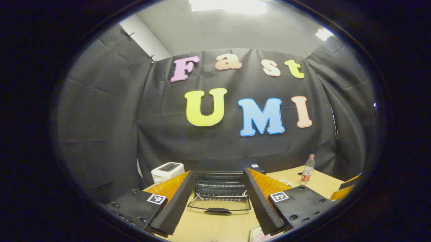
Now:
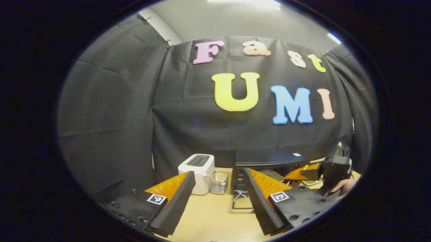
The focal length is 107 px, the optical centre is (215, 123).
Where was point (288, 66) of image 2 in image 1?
[260, 76]
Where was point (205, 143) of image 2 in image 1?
[178, 153]
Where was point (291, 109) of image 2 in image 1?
[259, 121]
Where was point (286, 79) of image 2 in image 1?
[255, 91]
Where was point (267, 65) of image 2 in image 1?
[237, 79]
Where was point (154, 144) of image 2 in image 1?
[139, 154]
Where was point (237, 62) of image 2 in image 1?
[208, 78]
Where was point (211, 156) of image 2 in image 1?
[181, 164]
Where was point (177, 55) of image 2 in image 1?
[158, 72]
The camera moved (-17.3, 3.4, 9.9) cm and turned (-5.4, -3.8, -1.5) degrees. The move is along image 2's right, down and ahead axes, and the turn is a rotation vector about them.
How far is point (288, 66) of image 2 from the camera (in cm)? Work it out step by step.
Same point in image 1: (260, 76)
Lens distortion: too large to triangulate
Estimated depth ~ 64.7 cm
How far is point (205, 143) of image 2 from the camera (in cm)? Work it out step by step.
Same point in image 1: (178, 153)
Lens distortion: too large to triangulate
Estimated depth ~ 75.4 cm
